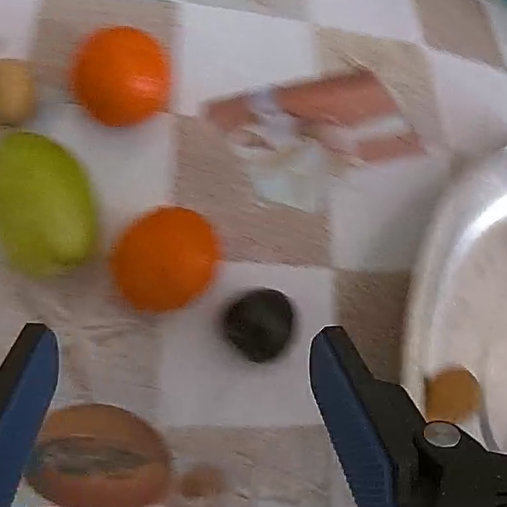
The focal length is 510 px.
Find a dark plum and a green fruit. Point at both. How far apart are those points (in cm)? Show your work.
Dark plum: at (258, 326), depth ≈ 16.5 cm
Green fruit: at (42, 204), depth ≈ 15.4 cm
Gap across the image ≈ 8.0 cm
Depth gap = 16.5 - 15.4 = 1.1 cm
Straight-line distance = √(gap across the image² + depth gap²) = √(8.0² + 1.1²) = 8.1 cm
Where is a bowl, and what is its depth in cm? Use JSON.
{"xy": [494, 212], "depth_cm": 20.9}
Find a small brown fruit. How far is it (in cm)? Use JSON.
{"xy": [7, 90], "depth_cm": 18.3}
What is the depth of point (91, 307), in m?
0.178
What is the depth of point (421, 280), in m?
0.163
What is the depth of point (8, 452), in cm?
7.7
